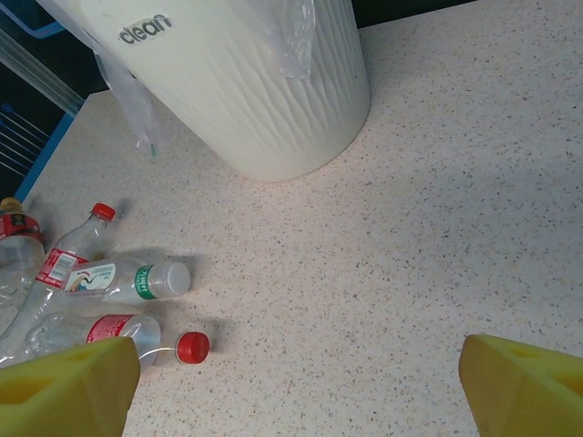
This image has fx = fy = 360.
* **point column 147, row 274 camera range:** 40 centimetres
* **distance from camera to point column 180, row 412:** 36 centimetres
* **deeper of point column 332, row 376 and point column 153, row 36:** point column 332, row 376
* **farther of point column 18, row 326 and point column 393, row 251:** point column 18, row 326
